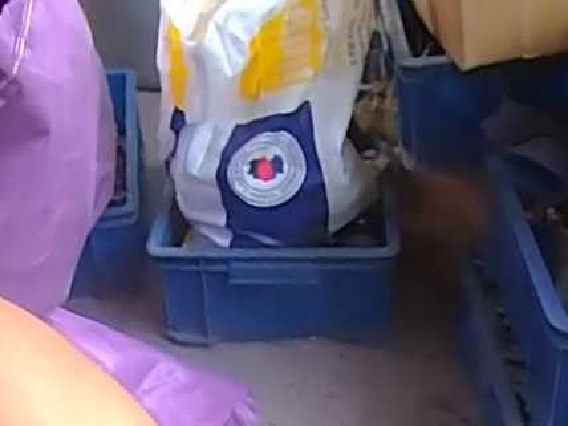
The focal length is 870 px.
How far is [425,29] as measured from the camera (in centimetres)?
100.6

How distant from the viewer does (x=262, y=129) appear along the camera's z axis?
99.7 cm

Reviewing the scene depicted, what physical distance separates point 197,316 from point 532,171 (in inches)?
17.38

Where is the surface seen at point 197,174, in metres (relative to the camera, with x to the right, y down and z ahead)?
(-0.100, -0.044, 1.000)

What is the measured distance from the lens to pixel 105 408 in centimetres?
31.3

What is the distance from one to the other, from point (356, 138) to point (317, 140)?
19.4 cm

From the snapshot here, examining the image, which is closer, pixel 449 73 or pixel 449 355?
pixel 449 73

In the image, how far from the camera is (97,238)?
1.126 metres

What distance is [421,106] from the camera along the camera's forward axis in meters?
0.935

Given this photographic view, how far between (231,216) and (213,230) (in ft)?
0.140

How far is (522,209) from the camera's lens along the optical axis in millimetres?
837

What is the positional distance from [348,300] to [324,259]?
0.062 meters

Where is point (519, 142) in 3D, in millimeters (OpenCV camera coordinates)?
(230, -69, 868)

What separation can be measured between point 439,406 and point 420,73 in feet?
1.209

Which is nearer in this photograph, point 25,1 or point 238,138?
point 25,1

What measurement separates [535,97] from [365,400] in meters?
0.388

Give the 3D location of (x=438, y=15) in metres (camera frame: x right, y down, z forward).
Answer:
(0.166, -0.212, 0.939)

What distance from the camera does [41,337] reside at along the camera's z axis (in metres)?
0.341

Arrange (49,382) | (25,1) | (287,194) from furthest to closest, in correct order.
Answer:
(287,194) → (25,1) → (49,382)

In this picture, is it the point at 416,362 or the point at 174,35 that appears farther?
the point at 416,362

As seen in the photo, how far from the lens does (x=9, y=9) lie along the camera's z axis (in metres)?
0.532

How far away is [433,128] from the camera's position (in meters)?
0.951

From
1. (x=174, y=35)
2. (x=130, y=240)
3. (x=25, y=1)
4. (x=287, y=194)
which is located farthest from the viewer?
(x=130, y=240)
